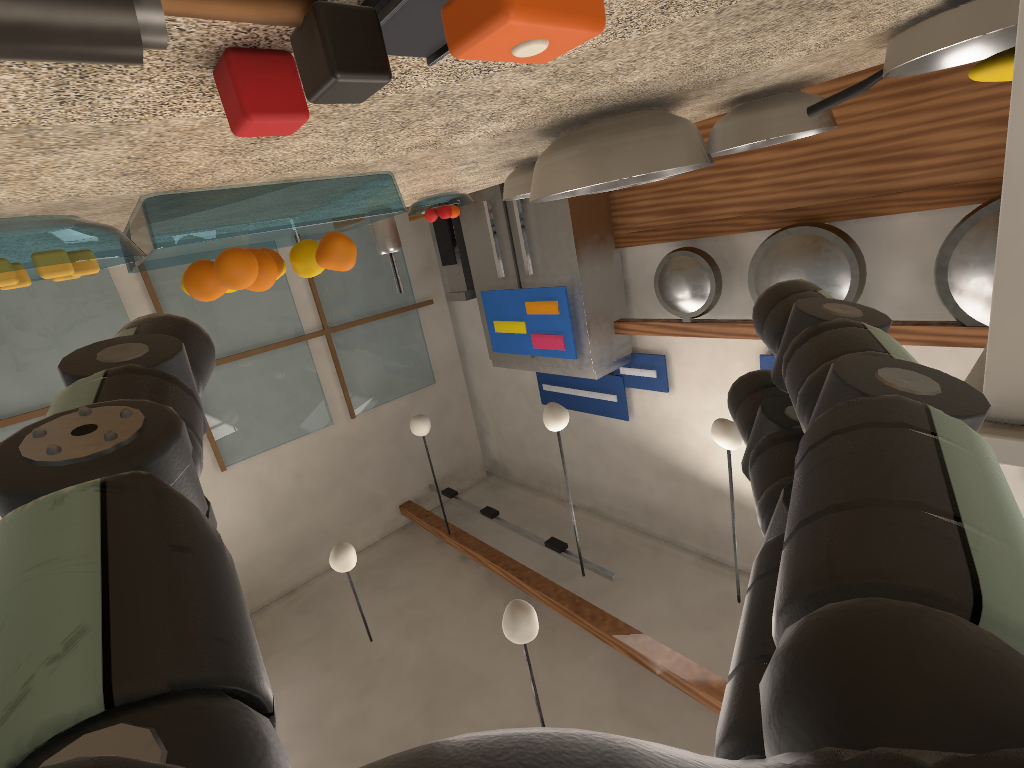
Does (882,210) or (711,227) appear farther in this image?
(711,227)

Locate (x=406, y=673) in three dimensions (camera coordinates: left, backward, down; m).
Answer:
(0.759, -3.584, 2.083)

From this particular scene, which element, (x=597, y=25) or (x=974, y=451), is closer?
(x=974, y=451)

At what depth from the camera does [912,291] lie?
2.527 m

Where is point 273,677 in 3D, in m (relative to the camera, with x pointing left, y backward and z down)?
(1.814, -3.788, 2.232)

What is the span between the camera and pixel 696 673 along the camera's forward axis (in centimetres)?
287.4

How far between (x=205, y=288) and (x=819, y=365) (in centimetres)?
153.1

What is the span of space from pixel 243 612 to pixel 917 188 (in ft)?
10.267

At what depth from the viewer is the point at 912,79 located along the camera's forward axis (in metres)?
2.225

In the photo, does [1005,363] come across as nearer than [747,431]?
No

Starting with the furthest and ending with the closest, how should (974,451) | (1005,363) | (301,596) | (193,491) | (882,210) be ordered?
(301,596) > (882,210) > (1005,363) > (193,491) > (974,451)

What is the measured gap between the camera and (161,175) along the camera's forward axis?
0.816 metres

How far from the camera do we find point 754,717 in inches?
2.71

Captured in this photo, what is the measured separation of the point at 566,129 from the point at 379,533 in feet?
16.398

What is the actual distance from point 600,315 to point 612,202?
0.811 meters

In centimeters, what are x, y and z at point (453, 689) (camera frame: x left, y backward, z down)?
(39.7, -338.1, 207.4)

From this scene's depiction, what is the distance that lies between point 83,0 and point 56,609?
286 millimetres

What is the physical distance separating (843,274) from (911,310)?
399mm

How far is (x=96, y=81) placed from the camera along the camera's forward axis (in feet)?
1.431

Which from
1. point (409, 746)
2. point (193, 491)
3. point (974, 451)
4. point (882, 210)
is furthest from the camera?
point (409, 746)

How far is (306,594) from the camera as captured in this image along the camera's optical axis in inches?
184.17

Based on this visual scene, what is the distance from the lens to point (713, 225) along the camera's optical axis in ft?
10.153

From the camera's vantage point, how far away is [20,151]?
57.2 cm
